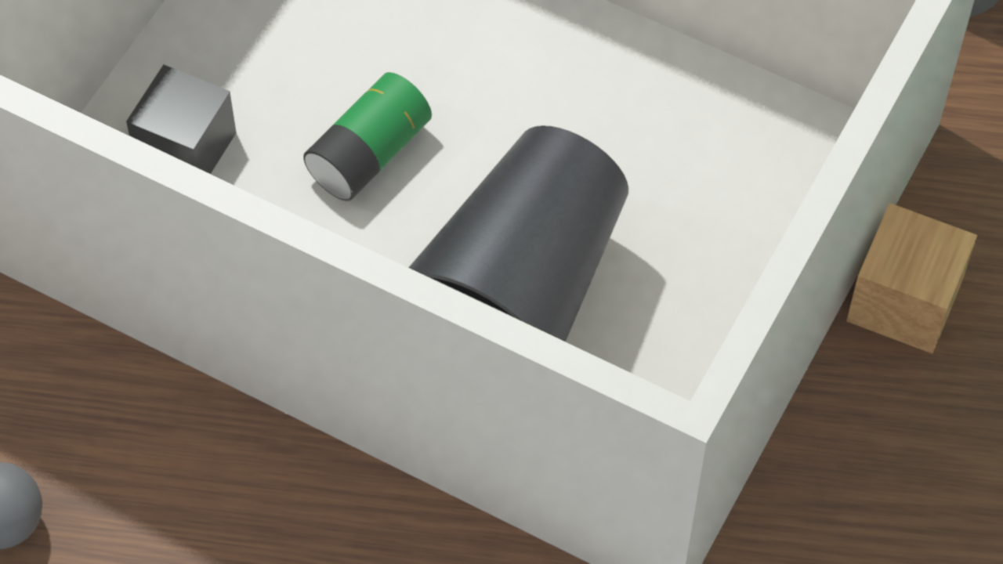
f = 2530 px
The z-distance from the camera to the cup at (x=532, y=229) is one hundred sixteen centimetres.
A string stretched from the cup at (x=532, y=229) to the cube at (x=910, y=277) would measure eighteen centimetres.
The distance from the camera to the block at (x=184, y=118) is one hundred twenty-four centimetres.
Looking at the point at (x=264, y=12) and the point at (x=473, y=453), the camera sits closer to the point at (x=473, y=453).
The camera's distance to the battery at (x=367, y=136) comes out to one hundred twenty-four centimetres.
